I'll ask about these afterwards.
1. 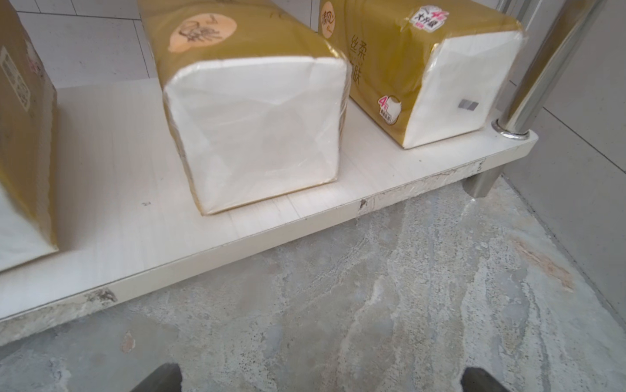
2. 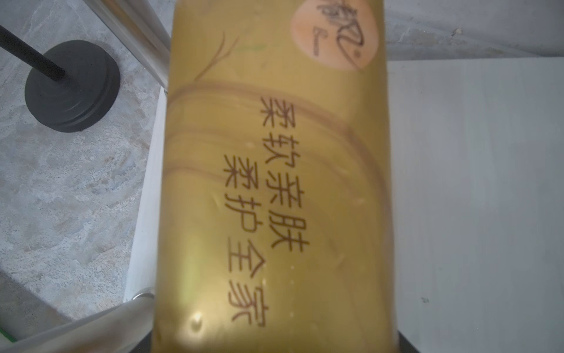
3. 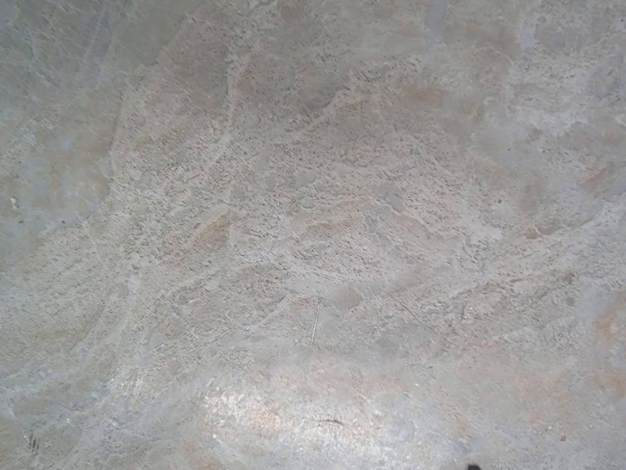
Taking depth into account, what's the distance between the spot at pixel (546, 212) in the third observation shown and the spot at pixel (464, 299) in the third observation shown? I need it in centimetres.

Roughly 6.3 cm.

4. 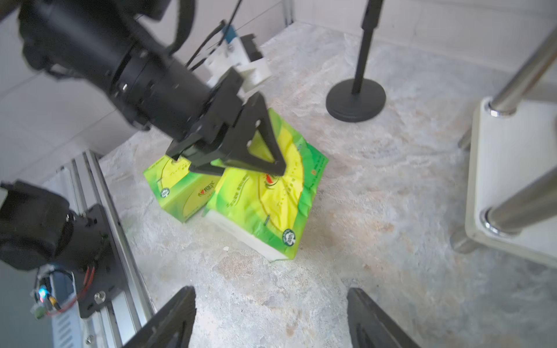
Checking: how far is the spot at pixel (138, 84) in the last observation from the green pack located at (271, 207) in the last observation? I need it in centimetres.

Roughly 14.8 cm.

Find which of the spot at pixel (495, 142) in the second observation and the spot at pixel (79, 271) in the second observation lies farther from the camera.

The spot at pixel (79, 271) in the second observation.

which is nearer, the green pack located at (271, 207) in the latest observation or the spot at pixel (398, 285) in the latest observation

The green pack located at (271, 207) in the latest observation.

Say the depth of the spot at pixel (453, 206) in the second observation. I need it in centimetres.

Roughly 12.6 cm.

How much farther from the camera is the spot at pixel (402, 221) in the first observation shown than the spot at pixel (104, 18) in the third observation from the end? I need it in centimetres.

16.0 cm.

